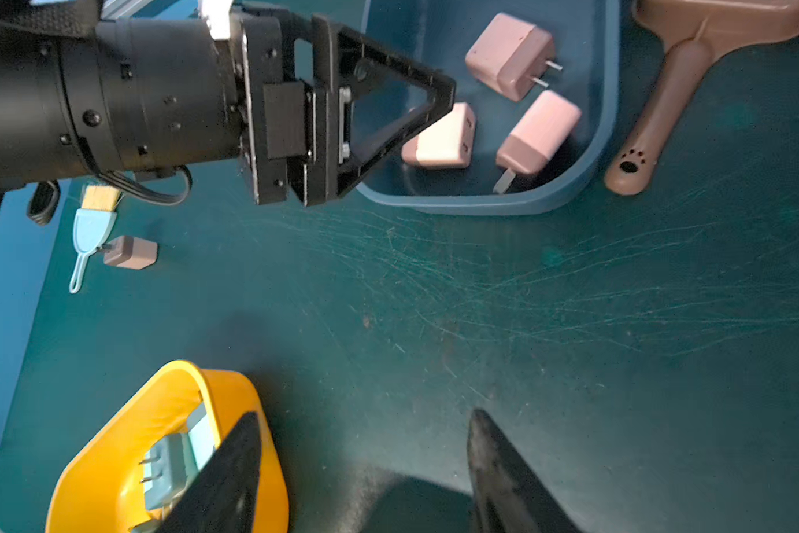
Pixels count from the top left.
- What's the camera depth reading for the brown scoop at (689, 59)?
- I'd say 22.5 centimeters.
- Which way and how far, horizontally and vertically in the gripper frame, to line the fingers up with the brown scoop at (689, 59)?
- It's 19.3 centimeters right and 6.5 centimeters up in the gripper's frame.
